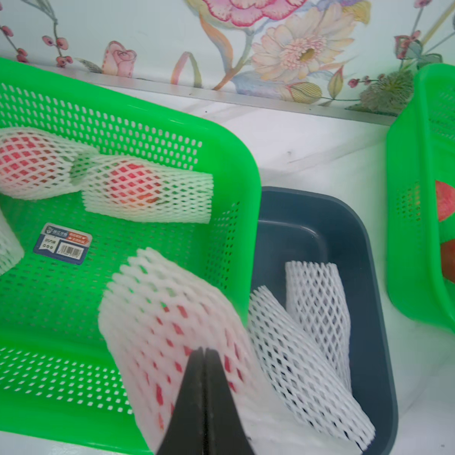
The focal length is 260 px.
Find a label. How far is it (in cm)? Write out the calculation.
Location: (62, 243)
Opposite edges: (39, 236), (87, 250)
Apparent size = √((87 − 39)² + (250 − 236)²) = 50 px
True size ≈ 5.4 cm
Depth = focal length × true size ÷ apparent size = 260 × 5.4 ÷ 50 = 28.1 cm
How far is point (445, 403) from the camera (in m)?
0.31
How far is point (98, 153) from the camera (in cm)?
27.8
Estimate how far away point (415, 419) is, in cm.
29.6
